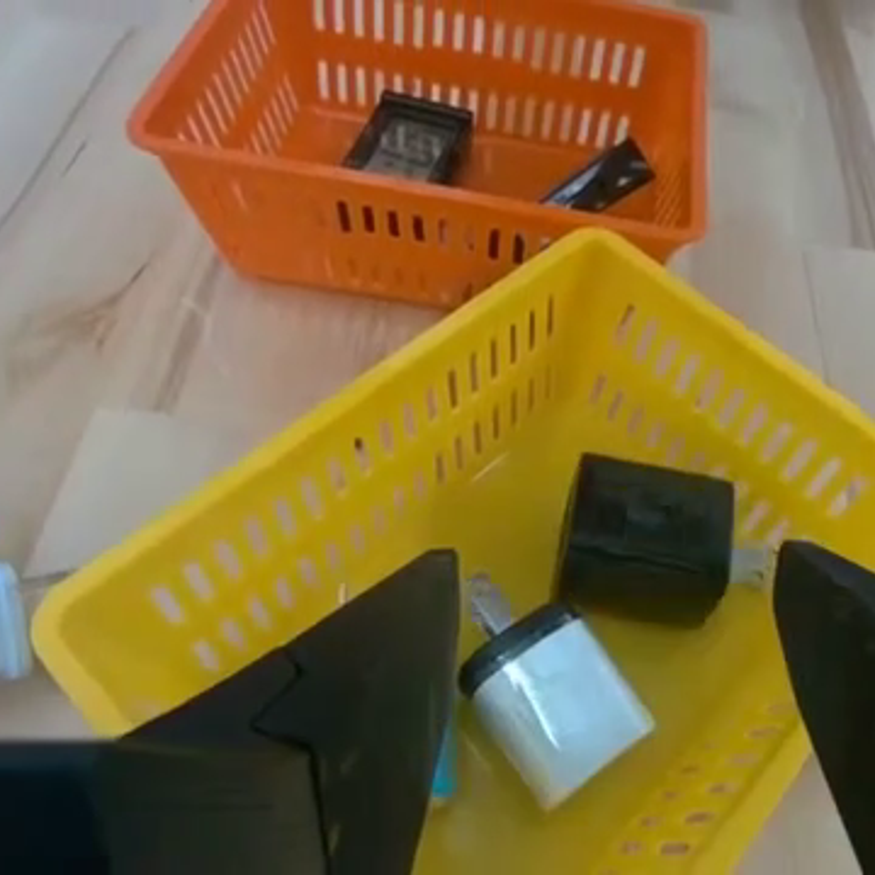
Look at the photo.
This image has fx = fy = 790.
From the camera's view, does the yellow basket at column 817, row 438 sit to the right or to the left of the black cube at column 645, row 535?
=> Right
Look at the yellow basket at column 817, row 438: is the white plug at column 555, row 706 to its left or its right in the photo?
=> Left
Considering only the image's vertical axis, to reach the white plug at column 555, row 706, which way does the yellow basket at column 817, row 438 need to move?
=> Down
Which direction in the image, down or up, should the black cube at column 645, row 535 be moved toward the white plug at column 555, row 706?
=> Down
